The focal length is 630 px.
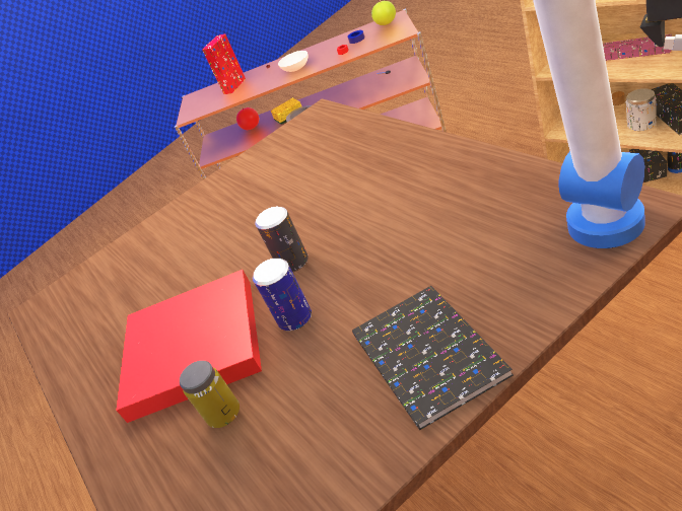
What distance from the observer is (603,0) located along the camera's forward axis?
184.6cm

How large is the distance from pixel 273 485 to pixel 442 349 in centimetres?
31.6

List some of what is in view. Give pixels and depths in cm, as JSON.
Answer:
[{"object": "can", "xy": [281, 237], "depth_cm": 117.9}, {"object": "book", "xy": [430, 356], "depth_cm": 94.9}, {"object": "box", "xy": [185, 340], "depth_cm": 112.4}, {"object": "jar", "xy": [209, 393], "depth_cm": 94.0}]

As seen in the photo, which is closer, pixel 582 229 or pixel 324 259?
pixel 582 229

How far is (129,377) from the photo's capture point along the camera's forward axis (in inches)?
43.11

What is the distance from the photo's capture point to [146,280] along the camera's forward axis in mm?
1386

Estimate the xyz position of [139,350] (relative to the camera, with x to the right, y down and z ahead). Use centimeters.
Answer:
(-37.3, 17.6, 114.4)

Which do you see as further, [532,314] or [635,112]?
[635,112]

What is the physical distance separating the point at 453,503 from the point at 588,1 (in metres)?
1.286

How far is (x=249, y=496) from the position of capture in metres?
0.880

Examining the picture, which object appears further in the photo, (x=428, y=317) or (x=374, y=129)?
(x=374, y=129)

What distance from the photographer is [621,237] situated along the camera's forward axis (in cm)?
100.0

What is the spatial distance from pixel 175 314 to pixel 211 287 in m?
0.088

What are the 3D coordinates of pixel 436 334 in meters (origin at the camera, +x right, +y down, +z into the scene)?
(0.147, 0.121, 0.978)

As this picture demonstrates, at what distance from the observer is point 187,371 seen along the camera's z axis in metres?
0.957

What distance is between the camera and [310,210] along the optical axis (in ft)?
4.540

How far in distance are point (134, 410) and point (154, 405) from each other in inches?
1.40

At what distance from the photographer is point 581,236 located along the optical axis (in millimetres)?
1028
